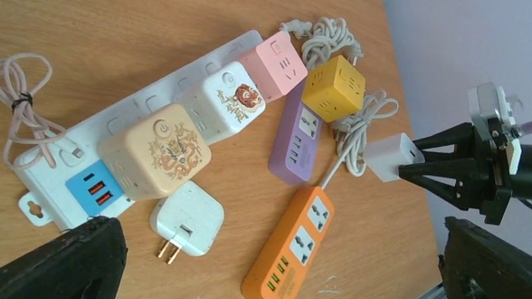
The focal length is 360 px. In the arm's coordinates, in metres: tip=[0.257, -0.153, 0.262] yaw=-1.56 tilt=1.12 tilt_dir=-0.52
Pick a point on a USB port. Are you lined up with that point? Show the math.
USB port: at (107, 196)
Spot straight below the gripper: (33, 257)
Offset right in the image ≈ 0.031 m
Offset up in the image ≈ 0.046 m
Image right, in the arm's axes = (cos(yaw), sin(yaw)) = (cos(-1.56), sin(-1.56)) = (0.011, -1.000)
Image up, in the arm's axes = (-sin(yaw), cos(yaw)) = (1.000, 0.011)
Move = offset right · image right + offset up · image up = 0.031 · (0.011, -1.000) + 0.046 · (1.000, 0.011) = (0.046, -0.030) m
Goal = tip + move = (0.257, -0.153) + (0.046, -0.030) = (0.303, -0.183) m
Distance to move = √(0.046² + (-0.030)²) = 0.055 m
Lined up (within 0.02 m)? 0.055 ≥ 0.02, so no
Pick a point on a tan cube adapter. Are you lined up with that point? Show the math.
Tan cube adapter: at (156, 155)
Spot straight below the gripper: (33, 257)
Offset right in the image ≈ 0.038 m
Offset up in the image ≈ 0.068 m
Image right, in the arm's axes = (cos(yaw), sin(yaw)) = (cos(-1.56), sin(-1.56)) = (0.011, -1.000)
Image up, in the arm's axes = (-sin(yaw), cos(yaw)) = (1.000, 0.011)
Move = offset right · image right + offset up · image up = 0.038 · (0.011, -1.000) + 0.068 · (1.000, 0.011) = (0.068, -0.037) m
Goal = tip + move = (0.257, -0.153) + (0.068, -0.037) = (0.325, -0.190) m
Distance to move = √(0.068² + (-0.037)²) = 0.077 m
Lined up (within 0.02 m)? 0.077 ≥ 0.02, so no
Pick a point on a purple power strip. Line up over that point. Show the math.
Purple power strip: at (292, 158)
Spot straight below the gripper: (33, 257)
Offset right in the image ≈ 0.239 m
Offset up in the image ≈ 0.125 m
Image right, in the arm's axes = (cos(yaw), sin(yaw)) = (cos(-1.56), sin(-1.56)) = (0.011, -1.000)
Image up, in the arm's axes = (-sin(yaw), cos(yaw)) = (1.000, 0.011)
Move = offset right · image right + offset up · image up = 0.239 · (0.011, -1.000) + 0.125 · (1.000, 0.011) = (0.128, -0.238) m
Goal = tip + move = (0.257, -0.153) + (0.128, -0.238) = (0.385, -0.391) m
Distance to move = √(0.128² + (-0.238)²) = 0.270 m
Lined up already (within 0.02 m)? 0.270 ≥ 0.02, so no
